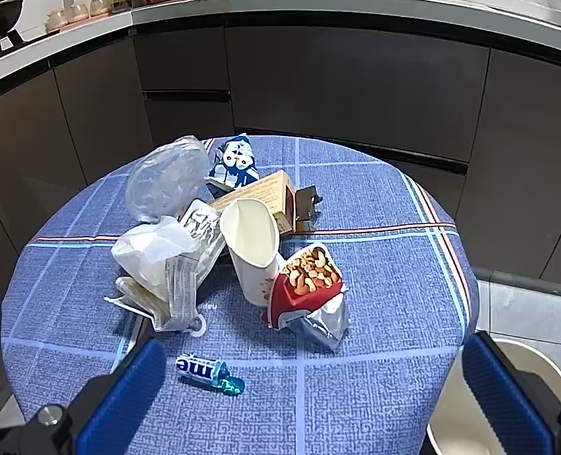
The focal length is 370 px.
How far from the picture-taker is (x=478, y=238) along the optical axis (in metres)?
0.961

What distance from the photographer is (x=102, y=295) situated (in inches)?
14.13

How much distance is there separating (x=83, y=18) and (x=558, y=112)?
64.65 inches

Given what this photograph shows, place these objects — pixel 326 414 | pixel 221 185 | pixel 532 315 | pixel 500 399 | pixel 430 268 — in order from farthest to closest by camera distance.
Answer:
pixel 532 315, pixel 221 185, pixel 430 268, pixel 326 414, pixel 500 399

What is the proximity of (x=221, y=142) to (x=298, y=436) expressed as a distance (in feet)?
1.645

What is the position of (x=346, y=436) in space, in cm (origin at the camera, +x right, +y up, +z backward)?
(4.4, -15.0, -23.0)

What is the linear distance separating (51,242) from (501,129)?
3.073 ft

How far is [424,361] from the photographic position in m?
0.272

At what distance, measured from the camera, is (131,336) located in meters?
0.316

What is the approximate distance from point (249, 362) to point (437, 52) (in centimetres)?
76.2

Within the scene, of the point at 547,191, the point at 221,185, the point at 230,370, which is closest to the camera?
the point at 230,370

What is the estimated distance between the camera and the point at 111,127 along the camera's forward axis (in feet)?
3.429

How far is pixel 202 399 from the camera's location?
26.4 centimetres

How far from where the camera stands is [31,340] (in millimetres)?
306

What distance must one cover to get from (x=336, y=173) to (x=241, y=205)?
22.5 cm

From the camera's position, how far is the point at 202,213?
0.368 meters

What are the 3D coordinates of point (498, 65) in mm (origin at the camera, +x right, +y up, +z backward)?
(481, 371, -665)

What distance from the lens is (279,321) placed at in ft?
0.922

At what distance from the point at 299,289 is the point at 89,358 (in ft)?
0.685

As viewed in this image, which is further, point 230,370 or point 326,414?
point 230,370

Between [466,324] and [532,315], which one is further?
[532,315]

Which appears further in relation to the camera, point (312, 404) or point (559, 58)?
point (559, 58)

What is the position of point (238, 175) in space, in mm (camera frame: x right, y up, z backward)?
(-52, 63, -445)
